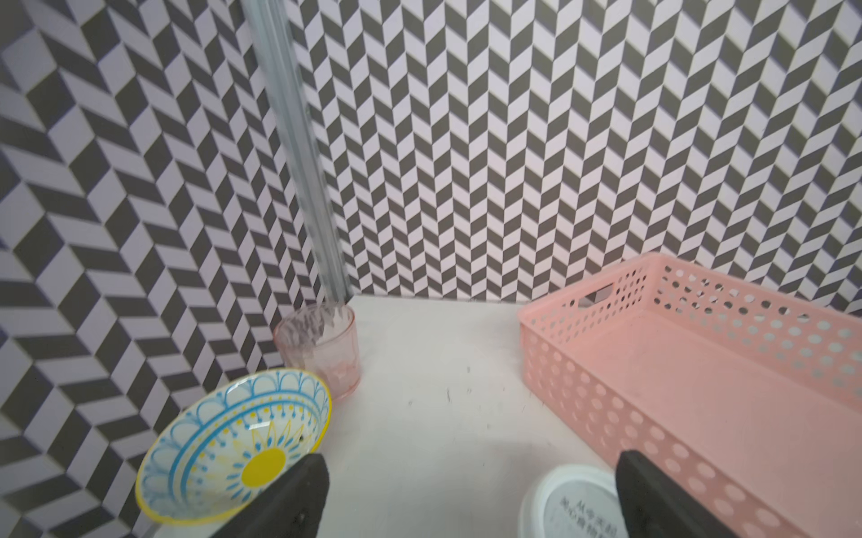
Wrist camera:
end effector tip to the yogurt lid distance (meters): 0.107
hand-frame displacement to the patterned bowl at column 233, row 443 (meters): left: 0.180; down: 0.136; forward: 0.104
